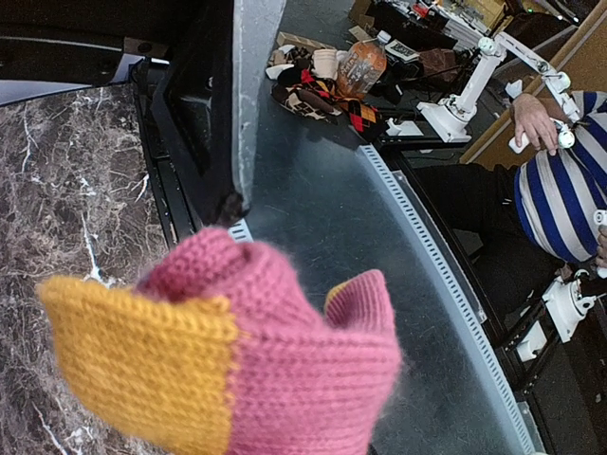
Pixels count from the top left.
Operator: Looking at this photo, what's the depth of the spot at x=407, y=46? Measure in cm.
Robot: The estimated depth of the spot at x=407, y=46 from the camera is 285.4 cm.
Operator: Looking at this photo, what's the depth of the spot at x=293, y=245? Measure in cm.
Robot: The estimated depth of the spot at x=293, y=245 from the camera is 51.4 cm.
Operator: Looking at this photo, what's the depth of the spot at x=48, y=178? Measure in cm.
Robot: The estimated depth of the spot at x=48, y=178 from the camera is 41.8 cm.
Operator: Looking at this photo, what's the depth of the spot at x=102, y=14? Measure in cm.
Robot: The estimated depth of the spot at x=102, y=14 from the camera is 8.1 cm.
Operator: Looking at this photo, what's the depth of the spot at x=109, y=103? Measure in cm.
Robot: The estimated depth of the spot at x=109, y=103 from the camera is 53.8 cm.
